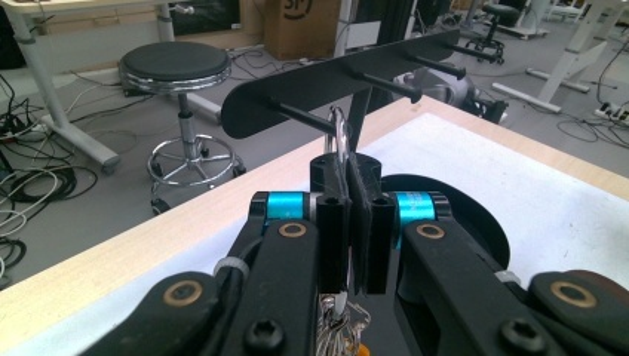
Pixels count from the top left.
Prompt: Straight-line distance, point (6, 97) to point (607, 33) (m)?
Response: 3.95

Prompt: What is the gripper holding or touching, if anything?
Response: A shiny metal loop

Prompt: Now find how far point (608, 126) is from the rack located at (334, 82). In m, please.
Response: 2.76

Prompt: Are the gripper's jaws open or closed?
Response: Nearly closed

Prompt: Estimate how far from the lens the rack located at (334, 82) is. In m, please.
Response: 0.17

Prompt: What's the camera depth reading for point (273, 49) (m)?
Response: 2.46

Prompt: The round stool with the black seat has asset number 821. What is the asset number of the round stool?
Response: 821

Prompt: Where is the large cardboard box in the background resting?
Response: The cardboard box is on the floor, beyond the round stool.

